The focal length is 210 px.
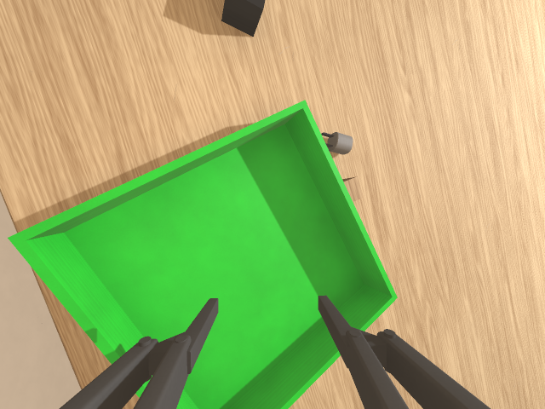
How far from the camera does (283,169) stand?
0.830ft

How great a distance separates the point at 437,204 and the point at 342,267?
0.212 meters

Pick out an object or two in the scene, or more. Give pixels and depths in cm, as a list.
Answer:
- plug [339, 142]: 25.8 cm
- tray [226, 246]: 22.9 cm

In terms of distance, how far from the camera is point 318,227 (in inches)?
10.62

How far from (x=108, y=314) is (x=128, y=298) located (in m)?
0.024

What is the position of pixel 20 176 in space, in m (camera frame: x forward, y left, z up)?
(0.173, 0.205, 0.023)

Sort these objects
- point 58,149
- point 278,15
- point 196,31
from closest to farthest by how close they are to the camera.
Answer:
point 58,149 < point 196,31 < point 278,15

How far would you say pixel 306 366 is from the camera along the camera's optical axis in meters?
0.228

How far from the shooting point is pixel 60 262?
0.517ft

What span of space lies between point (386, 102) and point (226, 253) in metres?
0.310

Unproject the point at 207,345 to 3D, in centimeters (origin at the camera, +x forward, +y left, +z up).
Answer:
(22.2, 6.8, -14.7)

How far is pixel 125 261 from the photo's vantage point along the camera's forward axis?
19.6cm

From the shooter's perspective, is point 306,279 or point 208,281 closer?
point 208,281

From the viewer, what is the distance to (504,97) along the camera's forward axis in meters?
0.427

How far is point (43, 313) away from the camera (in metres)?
0.610

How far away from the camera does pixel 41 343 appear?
0.575 meters

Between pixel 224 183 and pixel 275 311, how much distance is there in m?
0.158
